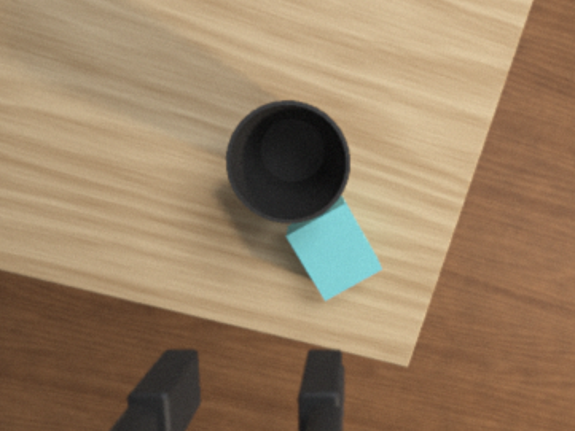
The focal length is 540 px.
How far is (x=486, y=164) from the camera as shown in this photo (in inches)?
50.04

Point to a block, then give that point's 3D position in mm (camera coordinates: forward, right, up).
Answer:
[333, 250], at (450, 40, -29)

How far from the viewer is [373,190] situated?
0.475 metres

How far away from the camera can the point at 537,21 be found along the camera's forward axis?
1194 millimetres

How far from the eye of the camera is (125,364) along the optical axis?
4.650ft

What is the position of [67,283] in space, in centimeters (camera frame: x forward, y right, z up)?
(50.4, -19.0, -6.0)

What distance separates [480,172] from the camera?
50.23 inches

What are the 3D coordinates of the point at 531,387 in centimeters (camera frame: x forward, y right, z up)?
(139.4, 66.3, -46.8)

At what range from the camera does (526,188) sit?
1.279 m

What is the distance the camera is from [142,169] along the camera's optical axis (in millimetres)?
480

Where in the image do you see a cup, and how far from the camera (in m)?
(287,161), 0.469 m

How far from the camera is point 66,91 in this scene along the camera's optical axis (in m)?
0.468
